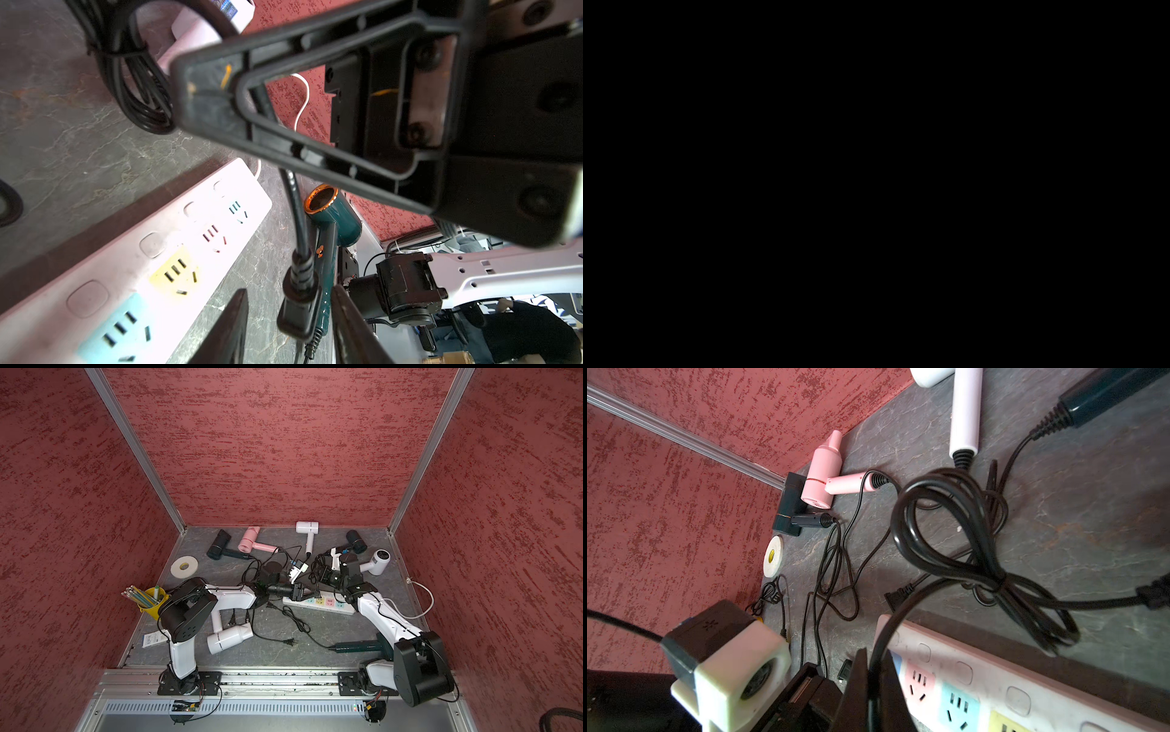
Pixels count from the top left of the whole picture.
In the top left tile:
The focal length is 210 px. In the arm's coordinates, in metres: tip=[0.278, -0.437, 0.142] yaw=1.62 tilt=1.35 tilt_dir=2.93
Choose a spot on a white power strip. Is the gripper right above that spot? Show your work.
White power strip: pixel (119, 261)
Spot straight below the gripper: (289, 295)
Offset right in the image ≈ -0.053 m
Offset up in the image ≈ 0.026 m
Image right, in the arm's axes = (cos(yaw), sin(yaw)) = (cos(1.62), sin(1.62)) = (-0.049, 0.999)
Image up, in the arm's axes = (-sin(yaw), cos(yaw)) = (-0.999, -0.049)
Move = offset right × image right + offset up × image up = -0.053 × (-0.049, 0.999) + 0.026 × (-0.999, -0.049) = (-0.023, -0.054) m
Target = tip + move = (0.278, -0.437) + (-0.023, -0.054) = (0.255, -0.491) m
Distance to move = √((-0.023)² + (-0.054)²) = 0.059 m
Lined up (within 0.02 m)? 0.059 ≥ 0.02, so no
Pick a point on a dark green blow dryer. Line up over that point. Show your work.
Dark green blow dryer: pixel (334, 220)
Spot straight below the gripper: (289, 295)
Offset right in the image ≈ 0.215 m
Offset up in the image ≈ 0.179 m
Image right, in the arm's axes = (cos(yaw), sin(yaw)) = (cos(1.62), sin(1.62)) = (-0.049, 0.999)
Image up, in the arm's axes = (-sin(yaw), cos(yaw)) = (-0.999, -0.049)
Move = offset right × image right + offset up × image up = 0.215 × (-0.049, 0.999) + 0.179 × (-0.999, -0.049) = (-0.189, 0.206) m
Target = tip + move = (0.278, -0.437) + (-0.189, 0.206) = (0.089, -0.231) m
Distance to move = √((-0.189)² + 0.206²) = 0.280 m
Lined up to begin with (within 0.02 m)? 0.280 ≥ 0.02, so no
